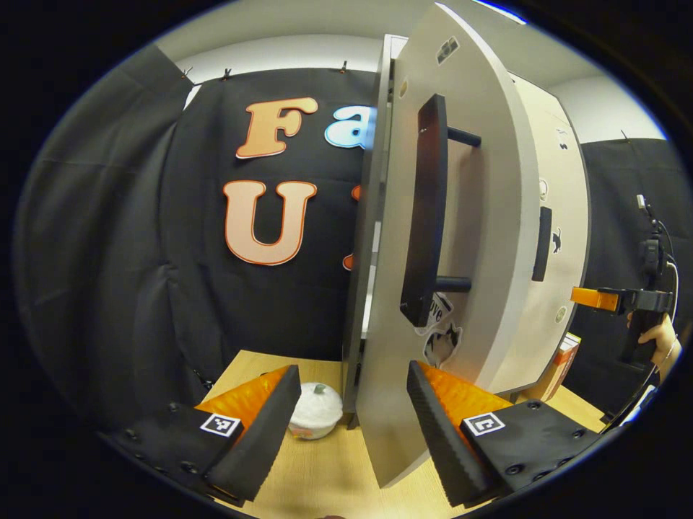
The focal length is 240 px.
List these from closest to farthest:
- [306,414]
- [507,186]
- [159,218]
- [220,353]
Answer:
[507,186]
[306,414]
[159,218]
[220,353]

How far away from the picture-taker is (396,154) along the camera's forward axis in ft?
0.947

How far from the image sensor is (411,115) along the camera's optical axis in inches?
9.12

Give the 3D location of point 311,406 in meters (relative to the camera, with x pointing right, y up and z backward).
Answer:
(-0.075, -0.344, -0.381)

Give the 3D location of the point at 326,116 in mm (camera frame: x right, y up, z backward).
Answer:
(-73, 561, -651)

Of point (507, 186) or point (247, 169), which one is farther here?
point (247, 169)

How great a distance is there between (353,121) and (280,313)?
80.0 centimetres

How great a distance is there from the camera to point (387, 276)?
0.301 meters

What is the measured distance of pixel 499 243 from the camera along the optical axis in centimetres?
11.0

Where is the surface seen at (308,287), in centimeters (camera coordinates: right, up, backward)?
(-12.6, -10.4, -74.9)

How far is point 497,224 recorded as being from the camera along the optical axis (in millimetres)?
111

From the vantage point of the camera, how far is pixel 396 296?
0.867 feet

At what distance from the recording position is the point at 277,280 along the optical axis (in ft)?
2.428

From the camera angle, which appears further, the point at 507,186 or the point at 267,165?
the point at 267,165

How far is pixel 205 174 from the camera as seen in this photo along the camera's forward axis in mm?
649

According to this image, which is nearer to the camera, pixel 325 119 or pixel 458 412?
pixel 458 412

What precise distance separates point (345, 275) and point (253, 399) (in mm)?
657

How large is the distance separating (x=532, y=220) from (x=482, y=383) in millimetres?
113

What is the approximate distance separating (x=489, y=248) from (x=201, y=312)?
90.1 cm

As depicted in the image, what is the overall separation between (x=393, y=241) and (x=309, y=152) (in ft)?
1.797

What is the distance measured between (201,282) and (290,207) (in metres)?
0.450

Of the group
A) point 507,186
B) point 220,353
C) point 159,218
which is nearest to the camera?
point 507,186

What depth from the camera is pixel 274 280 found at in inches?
29.12
